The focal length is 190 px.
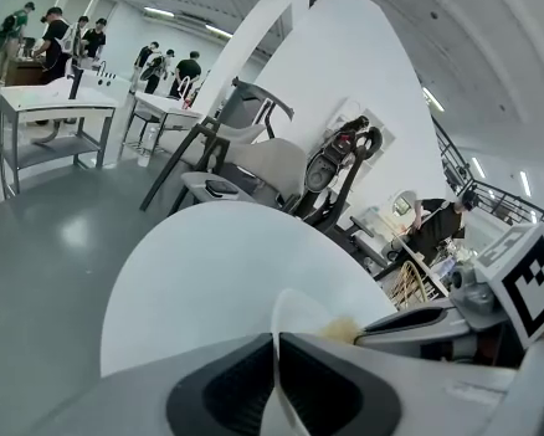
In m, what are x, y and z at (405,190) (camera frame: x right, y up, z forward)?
(2.515, 0.578, 3.149)

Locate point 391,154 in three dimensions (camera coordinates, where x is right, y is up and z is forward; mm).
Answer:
(2060, 1149, 2920)

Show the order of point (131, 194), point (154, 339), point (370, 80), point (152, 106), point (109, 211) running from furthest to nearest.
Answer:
point (370, 80), point (152, 106), point (131, 194), point (109, 211), point (154, 339)

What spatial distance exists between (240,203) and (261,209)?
0.049 metres

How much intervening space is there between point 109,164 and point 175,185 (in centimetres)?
58.2

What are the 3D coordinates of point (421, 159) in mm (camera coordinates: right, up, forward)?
(2722, 1150, 2901)

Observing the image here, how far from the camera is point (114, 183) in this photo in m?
1.114

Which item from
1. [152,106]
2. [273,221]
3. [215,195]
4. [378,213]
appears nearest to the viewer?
[273,221]

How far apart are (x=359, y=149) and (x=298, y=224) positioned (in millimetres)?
779

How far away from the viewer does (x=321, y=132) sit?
2.934 m

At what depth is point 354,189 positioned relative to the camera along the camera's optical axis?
10.575 ft

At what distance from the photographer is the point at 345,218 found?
3425mm

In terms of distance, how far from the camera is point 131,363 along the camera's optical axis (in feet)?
0.264

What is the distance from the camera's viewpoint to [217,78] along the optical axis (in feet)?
6.615

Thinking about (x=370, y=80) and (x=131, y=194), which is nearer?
(x=131, y=194)

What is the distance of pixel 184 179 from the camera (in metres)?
0.769

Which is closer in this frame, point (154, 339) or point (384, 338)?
point (154, 339)

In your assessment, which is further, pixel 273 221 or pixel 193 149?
pixel 193 149

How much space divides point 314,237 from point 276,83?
128.02 inches

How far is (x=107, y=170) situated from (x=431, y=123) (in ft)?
14.978

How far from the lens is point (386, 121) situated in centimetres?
273.4

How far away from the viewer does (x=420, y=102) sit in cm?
255.3

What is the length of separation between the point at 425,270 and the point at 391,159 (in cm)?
249.2
